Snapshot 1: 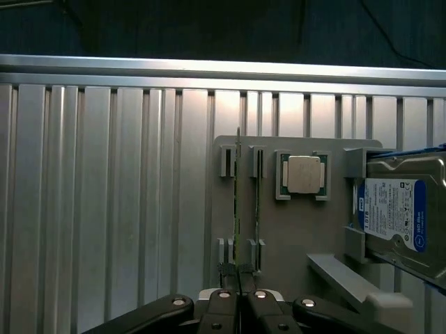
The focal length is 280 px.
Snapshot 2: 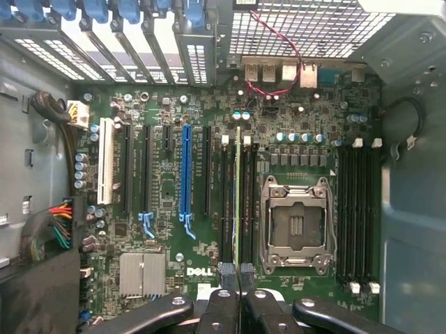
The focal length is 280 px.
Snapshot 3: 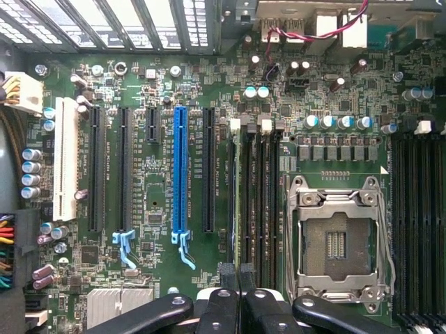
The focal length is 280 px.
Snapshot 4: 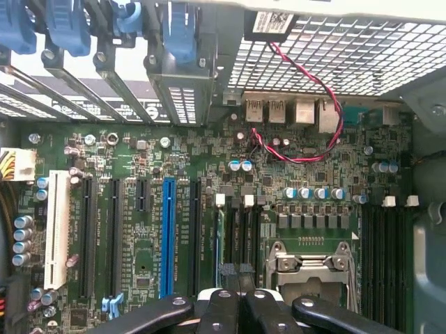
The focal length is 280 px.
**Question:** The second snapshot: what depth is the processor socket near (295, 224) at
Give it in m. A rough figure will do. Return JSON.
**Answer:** {"result_m": 0.29}

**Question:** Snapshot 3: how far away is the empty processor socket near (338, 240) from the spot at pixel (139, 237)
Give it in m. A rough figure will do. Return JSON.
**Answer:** {"result_m": 0.15}

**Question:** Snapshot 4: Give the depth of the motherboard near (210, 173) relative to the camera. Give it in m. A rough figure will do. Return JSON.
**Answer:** {"result_m": 0.22}

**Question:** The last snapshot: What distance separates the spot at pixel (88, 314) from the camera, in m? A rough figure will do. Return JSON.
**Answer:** {"result_m": 0.21}

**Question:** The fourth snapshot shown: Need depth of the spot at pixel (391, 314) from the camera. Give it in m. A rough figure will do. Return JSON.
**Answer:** {"result_m": 0.23}

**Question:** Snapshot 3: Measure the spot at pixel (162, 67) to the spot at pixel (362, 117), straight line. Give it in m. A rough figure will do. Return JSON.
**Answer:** {"result_m": 0.16}

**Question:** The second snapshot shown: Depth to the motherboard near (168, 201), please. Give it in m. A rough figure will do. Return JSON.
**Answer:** {"result_m": 0.29}

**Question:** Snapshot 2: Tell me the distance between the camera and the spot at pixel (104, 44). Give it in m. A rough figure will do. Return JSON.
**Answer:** {"result_m": 0.20}

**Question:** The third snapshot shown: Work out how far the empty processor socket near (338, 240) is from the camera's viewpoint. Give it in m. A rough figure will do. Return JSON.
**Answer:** {"result_m": 0.21}

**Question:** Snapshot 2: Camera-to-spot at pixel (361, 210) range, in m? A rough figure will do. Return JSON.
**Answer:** {"result_m": 0.29}

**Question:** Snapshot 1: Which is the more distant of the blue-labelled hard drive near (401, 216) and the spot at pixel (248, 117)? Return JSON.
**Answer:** {"result": "spot at pixel (248, 117)"}

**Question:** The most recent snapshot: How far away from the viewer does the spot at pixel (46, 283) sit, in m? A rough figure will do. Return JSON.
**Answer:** {"result_m": 0.20}

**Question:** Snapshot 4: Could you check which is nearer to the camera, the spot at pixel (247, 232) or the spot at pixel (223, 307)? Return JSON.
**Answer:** {"result": "spot at pixel (223, 307)"}

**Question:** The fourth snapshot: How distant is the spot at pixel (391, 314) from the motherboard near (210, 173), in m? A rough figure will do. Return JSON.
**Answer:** {"result_m": 0.19}

